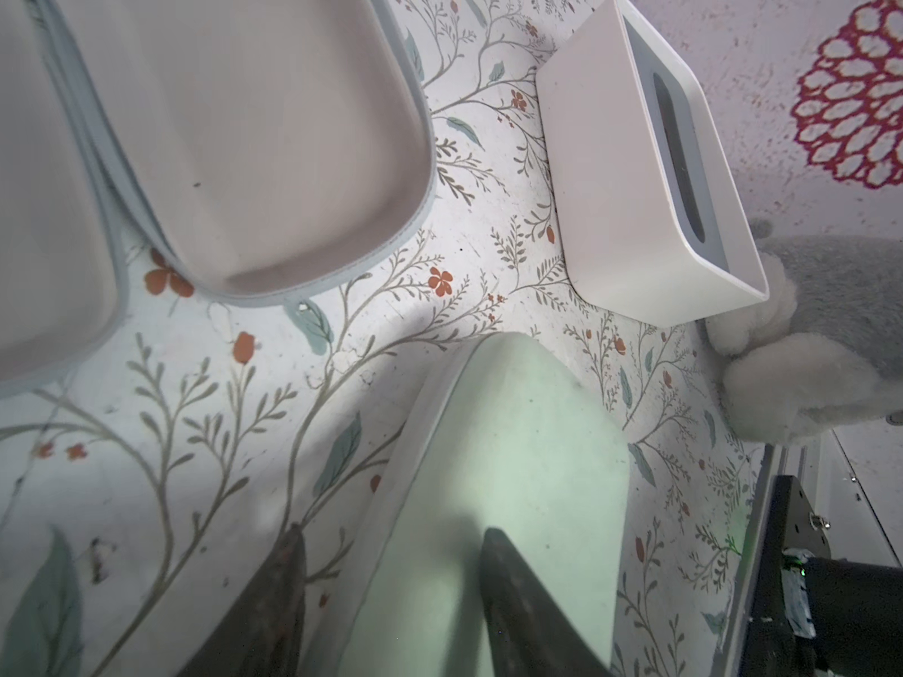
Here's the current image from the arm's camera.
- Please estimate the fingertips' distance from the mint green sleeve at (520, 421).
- roughly 0.048 meters
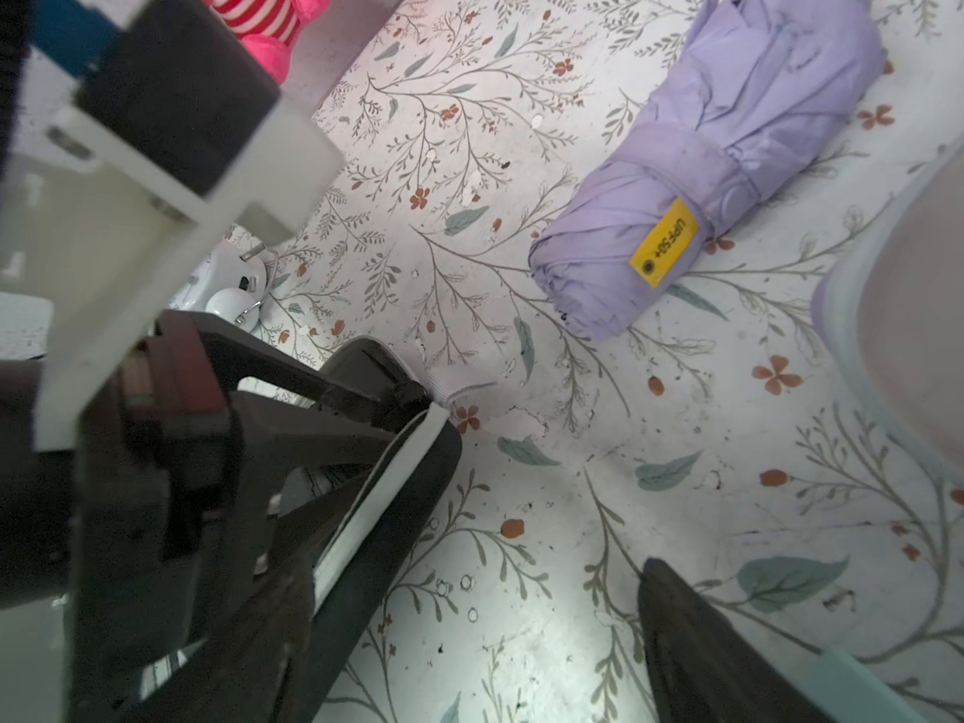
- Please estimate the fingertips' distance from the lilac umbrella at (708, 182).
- roughly 0.155 meters
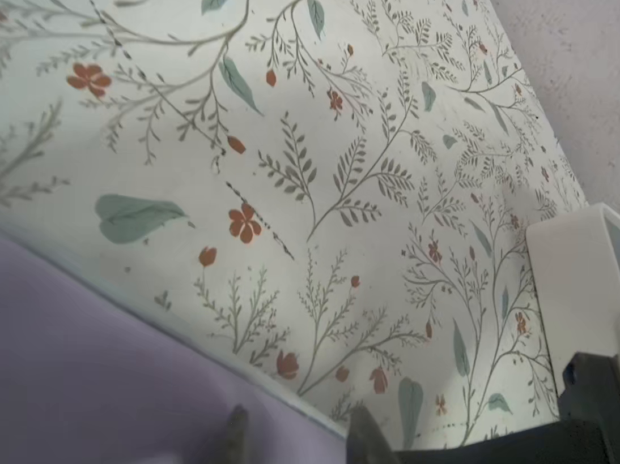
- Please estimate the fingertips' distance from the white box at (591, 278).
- roughly 0.289 meters
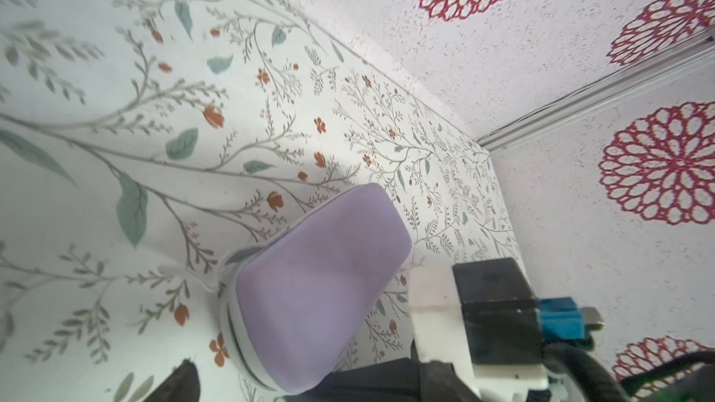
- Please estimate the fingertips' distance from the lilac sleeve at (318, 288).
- roughly 0.067 meters
